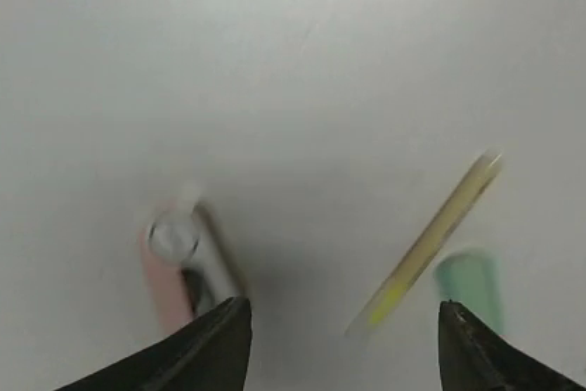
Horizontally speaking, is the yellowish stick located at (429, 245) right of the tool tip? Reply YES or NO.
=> YES
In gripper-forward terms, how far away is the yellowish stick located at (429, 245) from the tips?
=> about 0.099m
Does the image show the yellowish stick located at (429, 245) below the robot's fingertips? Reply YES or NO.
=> NO
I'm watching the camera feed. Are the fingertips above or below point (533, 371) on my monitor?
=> above
